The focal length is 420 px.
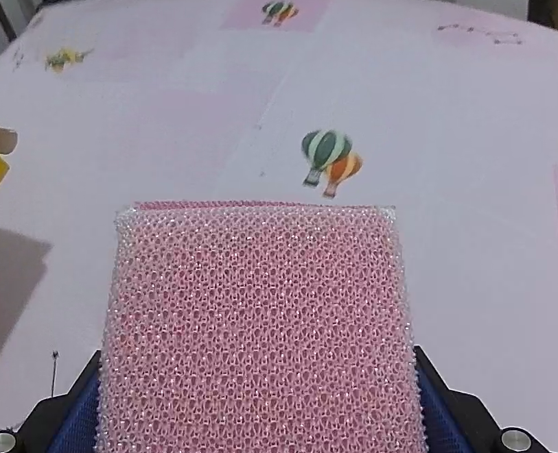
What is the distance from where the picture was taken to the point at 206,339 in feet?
0.286

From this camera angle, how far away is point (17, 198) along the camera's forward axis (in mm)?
233

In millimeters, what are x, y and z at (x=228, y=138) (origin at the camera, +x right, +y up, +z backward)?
(-30, 52, -246)

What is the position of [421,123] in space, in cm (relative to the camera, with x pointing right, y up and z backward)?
(8.6, 6.3, -24.0)

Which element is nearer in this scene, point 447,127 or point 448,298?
point 448,298

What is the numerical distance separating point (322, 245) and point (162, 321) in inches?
1.66

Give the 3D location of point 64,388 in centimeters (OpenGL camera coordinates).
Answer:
(-9.1, -6.8, -15.3)

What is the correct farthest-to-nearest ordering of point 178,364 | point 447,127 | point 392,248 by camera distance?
1. point 447,127
2. point 392,248
3. point 178,364

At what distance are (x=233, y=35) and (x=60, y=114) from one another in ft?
0.519

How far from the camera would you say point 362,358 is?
0.089 m

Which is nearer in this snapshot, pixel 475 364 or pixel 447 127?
pixel 475 364

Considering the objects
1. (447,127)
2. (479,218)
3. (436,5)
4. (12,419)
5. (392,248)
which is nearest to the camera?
(392,248)

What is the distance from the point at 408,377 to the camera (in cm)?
8.8

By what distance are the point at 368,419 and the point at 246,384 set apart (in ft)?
0.089

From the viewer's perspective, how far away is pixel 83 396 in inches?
3.17

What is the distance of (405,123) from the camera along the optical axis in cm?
24.1

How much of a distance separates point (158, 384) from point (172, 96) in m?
0.242

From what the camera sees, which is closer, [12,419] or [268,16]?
[12,419]

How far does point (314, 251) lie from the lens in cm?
10.2

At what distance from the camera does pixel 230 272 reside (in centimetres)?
9.6

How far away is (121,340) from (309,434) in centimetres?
4.6

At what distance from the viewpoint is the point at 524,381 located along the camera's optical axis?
141 mm
